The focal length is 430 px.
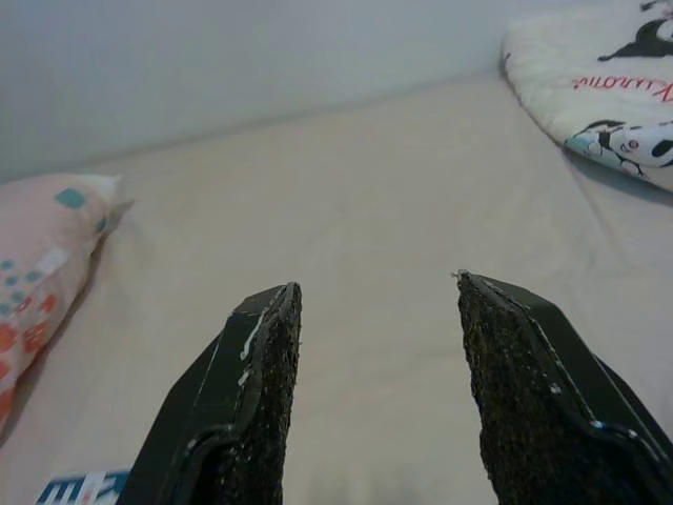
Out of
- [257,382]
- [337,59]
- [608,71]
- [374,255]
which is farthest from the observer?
[337,59]

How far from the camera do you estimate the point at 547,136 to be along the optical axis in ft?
2.14

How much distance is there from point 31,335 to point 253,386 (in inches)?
22.79

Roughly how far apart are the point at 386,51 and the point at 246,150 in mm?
335

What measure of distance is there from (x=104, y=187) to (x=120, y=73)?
0.28 metres

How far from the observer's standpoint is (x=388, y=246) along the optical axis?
0.56m

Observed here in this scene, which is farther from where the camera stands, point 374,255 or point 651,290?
point 374,255

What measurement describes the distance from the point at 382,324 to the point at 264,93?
23.61 inches

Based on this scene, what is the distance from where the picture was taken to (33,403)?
1.637 feet

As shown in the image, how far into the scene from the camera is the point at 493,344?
0.09 m

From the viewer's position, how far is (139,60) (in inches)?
32.25

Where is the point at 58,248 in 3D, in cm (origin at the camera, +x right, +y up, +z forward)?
(-38.4, 0.9, 58.3)

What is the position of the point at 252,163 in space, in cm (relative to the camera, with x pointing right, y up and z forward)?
(-16.1, 16.8, 79.2)

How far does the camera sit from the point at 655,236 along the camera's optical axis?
1.550 ft

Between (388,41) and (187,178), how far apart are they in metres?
0.46

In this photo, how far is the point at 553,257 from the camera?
0.48 m

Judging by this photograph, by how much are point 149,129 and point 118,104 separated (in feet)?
0.24

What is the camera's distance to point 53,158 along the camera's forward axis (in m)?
0.93

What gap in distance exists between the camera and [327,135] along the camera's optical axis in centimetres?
80.8

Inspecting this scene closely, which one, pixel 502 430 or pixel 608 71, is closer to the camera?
pixel 502 430

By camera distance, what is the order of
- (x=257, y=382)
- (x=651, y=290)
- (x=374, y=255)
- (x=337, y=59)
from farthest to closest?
(x=337, y=59) > (x=374, y=255) > (x=651, y=290) > (x=257, y=382)

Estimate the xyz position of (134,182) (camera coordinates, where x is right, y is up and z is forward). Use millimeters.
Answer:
(-396, 140, 824)

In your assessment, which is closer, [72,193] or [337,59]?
[72,193]
